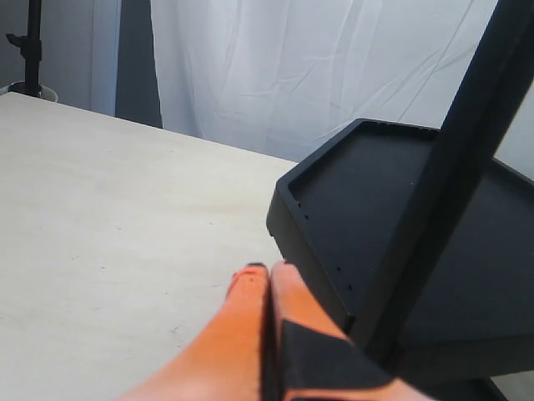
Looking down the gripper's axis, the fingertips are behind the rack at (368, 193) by 192 millimeters.
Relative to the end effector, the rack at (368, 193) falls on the right.
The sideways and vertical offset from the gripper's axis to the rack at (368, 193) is 77 millimeters right and 47 millimeters down.
